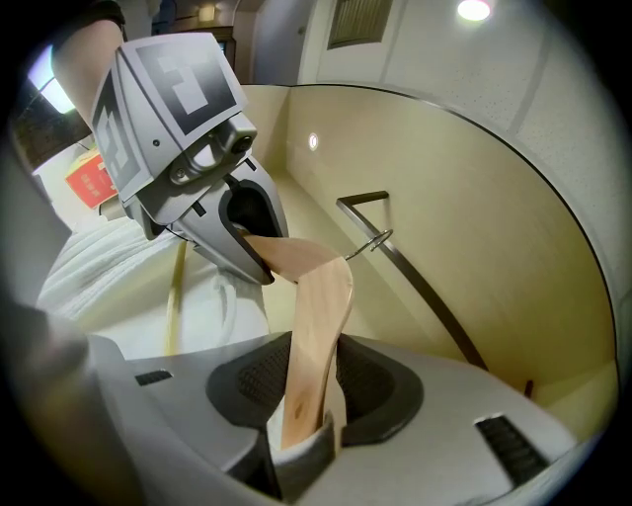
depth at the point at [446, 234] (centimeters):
32.4
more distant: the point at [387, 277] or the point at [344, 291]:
point at [387, 277]
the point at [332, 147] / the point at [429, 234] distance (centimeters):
51.9
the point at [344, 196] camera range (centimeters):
62.1
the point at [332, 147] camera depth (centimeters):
56.5
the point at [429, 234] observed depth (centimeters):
37.0
